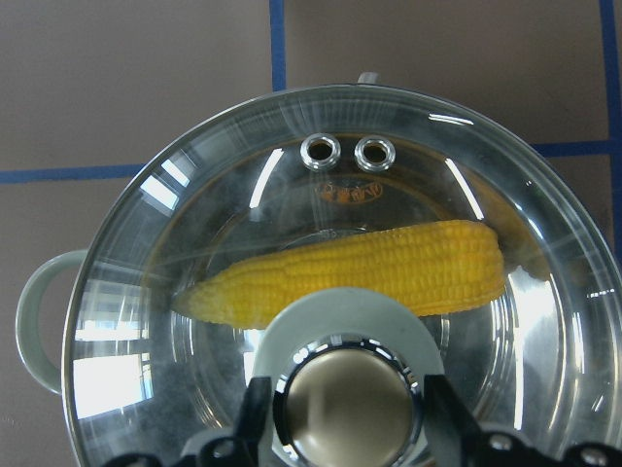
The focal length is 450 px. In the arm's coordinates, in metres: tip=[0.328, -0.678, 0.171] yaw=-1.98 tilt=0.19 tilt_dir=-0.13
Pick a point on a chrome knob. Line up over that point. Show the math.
Chrome knob: at (348, 404)
Going straight down, the gripper lands at: (347, 399)
Gap right in the picture ~ 0.000 m
Gap up in the picture ~ 0.004 m
Picture right, in the arm's axes = (cos(yaw), sin(yaw)) = (cos(-1.98), sin(-1.98)) = (-0.398, -0.917)
Picture up, in the arm's axes = (-sin(yaw), cos(yaw)) = (0.917, -0.398)
Move = gap right * picture right + gap up * picture up = 0.000 * (-0.398, -0.917) + 0.004 * (0.917, -0.398) = (0.004, -0.002) m
Goal = tip + move = (0.328, -0.678) + (0.004, -0.002) = (0.332, -0.680) m
Length of the move = sqrt(0.004**2 + (-0.002)**2) = 0.004 m
Lined up before moving (within 0.02 m)? 0.004 < 0.02, so yes
